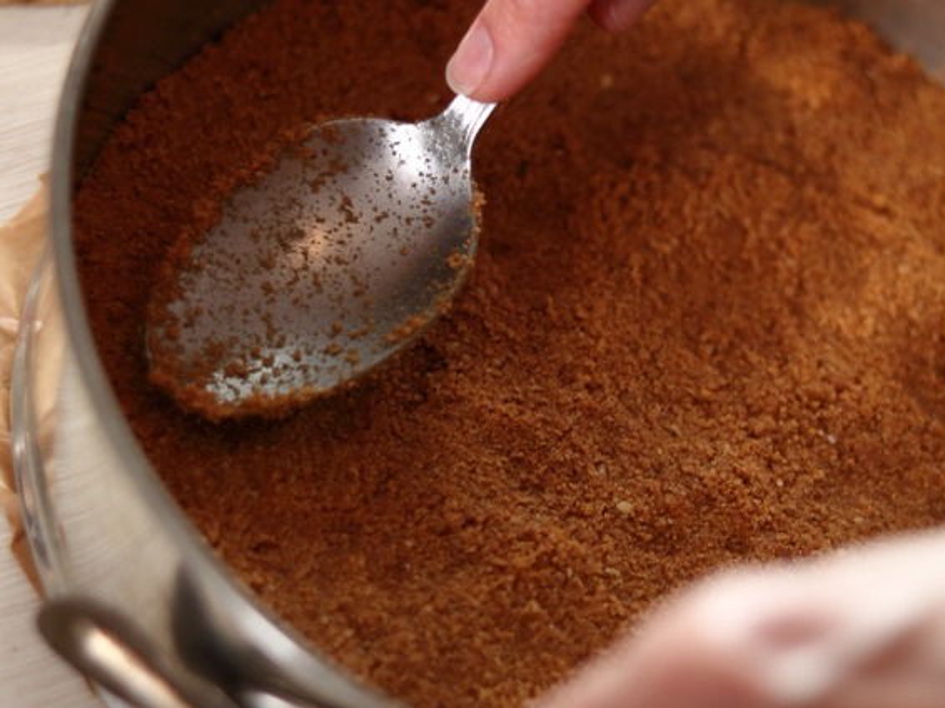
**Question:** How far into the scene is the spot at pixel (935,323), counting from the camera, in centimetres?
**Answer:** 32.6 centimetres.

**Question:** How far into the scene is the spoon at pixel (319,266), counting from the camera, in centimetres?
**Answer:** 30.0 centimetres.

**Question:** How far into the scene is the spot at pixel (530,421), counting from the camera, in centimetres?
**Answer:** 30.2 centimetres.

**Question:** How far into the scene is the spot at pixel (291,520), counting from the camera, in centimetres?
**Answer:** 28.4 centimetres.

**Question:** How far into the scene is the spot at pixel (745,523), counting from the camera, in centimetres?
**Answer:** 29.9 centimetres.

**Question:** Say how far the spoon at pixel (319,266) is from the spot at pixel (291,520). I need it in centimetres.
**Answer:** 4.3 centimetres.

